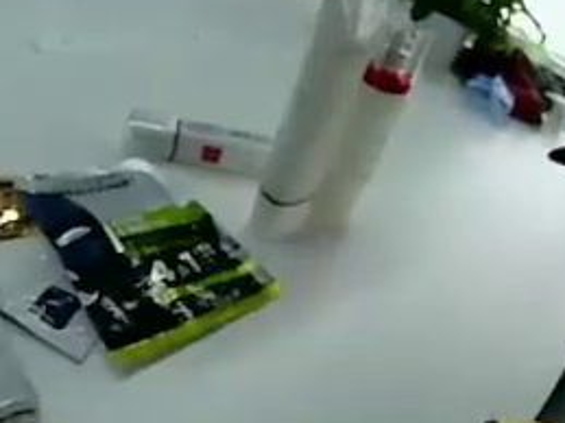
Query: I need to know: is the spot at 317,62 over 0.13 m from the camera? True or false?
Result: True.
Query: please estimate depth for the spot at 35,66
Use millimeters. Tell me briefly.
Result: In this image, the depth of the spot at 35,66 is roughly 428 mm.
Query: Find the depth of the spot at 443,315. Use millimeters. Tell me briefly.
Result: In camera coordinates, the spot at 443,315 has a depth of 324 mm.
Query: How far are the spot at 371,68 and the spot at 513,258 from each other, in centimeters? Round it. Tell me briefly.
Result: distance from the spot at 371,68 to the spot at 513,258 is roughly 27 cm
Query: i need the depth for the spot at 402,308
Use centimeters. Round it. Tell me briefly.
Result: The range from the camera to the spot at 402,308 is 31 cm.
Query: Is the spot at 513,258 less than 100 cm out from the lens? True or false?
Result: True.
